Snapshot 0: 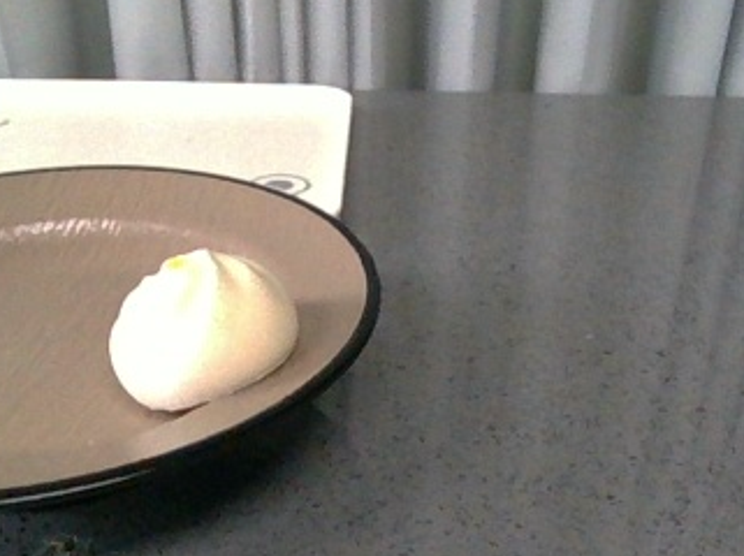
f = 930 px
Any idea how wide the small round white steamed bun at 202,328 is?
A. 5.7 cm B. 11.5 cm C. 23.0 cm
A
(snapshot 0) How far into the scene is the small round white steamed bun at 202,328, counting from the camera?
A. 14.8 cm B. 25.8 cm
B
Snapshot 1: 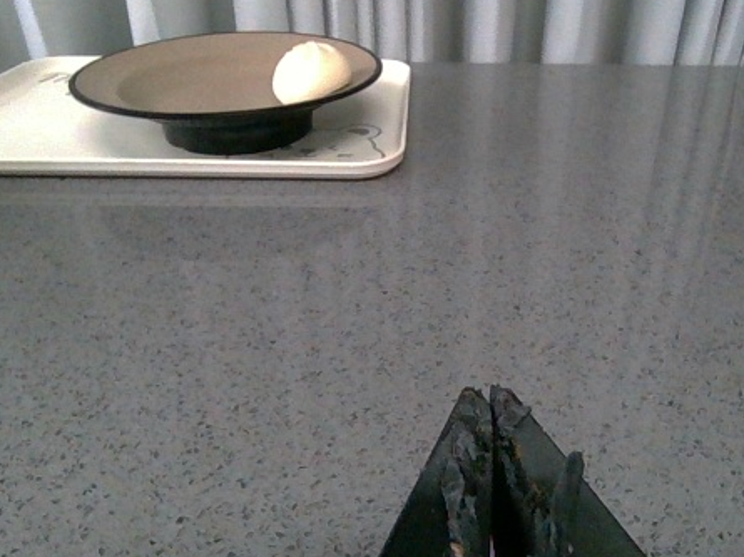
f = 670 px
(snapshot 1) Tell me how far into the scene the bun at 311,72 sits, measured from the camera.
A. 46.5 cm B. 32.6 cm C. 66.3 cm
A
